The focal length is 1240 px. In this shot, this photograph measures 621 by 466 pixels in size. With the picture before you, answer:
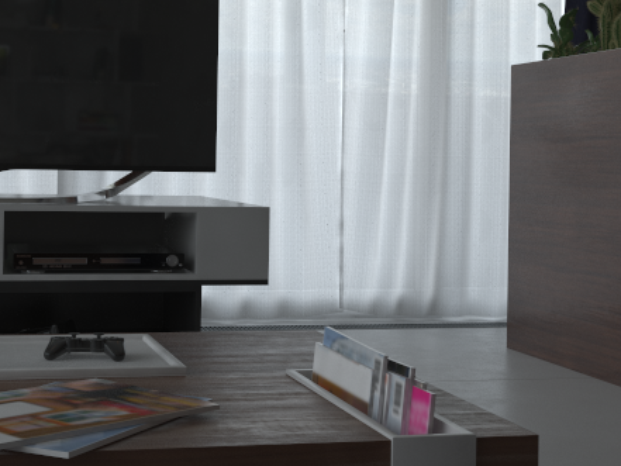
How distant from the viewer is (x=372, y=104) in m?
4.89

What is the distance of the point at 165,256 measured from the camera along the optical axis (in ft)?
10.3

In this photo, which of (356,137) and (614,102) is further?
(356,137)

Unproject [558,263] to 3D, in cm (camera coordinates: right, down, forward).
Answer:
(77, 9, 397)

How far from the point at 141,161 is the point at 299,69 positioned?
1.56 metres

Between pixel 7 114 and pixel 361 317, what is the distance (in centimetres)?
215

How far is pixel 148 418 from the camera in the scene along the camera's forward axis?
1315 millimetres

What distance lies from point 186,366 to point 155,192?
9.77ft

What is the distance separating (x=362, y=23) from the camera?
491 centimetres

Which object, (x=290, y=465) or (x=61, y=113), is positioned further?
(x=61, y=113)

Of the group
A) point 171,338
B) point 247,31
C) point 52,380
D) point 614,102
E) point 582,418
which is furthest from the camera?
point 247,31

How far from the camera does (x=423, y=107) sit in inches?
196

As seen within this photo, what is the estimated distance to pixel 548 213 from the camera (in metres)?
4.03

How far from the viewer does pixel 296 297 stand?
4856 mm

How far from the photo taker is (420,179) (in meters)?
4.99

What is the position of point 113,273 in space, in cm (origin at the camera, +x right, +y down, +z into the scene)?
(-50, 10, 312)

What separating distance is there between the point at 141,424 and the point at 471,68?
389cm

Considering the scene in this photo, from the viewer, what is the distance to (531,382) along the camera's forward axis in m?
3.67

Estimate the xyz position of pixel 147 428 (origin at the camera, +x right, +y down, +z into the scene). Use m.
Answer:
(-0.17, 0.21, 1.32)

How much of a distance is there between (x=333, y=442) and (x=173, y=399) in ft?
0.72

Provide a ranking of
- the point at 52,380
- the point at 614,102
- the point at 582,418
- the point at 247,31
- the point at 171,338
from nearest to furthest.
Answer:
1. the point at 52,380
2. the point at 171,338
3. the point at 582,418
4. the point at 614,102
5. the point at 247,31

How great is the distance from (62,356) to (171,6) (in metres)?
1.76

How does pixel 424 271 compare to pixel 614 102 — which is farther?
pixel 424 271
